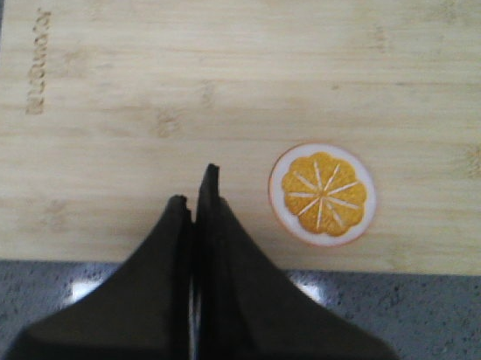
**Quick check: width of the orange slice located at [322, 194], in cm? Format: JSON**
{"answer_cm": 5.8}

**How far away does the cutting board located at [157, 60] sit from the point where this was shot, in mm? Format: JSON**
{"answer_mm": 265}

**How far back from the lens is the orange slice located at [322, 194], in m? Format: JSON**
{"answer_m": 0.240}

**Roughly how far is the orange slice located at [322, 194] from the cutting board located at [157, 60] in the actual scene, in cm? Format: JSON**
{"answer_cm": 12.6}

